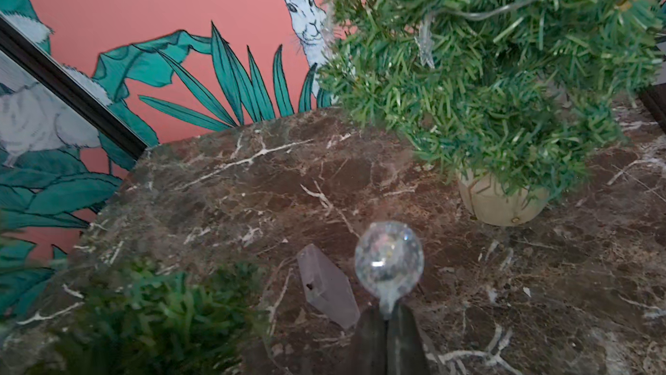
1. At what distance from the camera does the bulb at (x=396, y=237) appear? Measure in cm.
8.8
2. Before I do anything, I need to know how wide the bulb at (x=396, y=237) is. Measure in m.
0.018
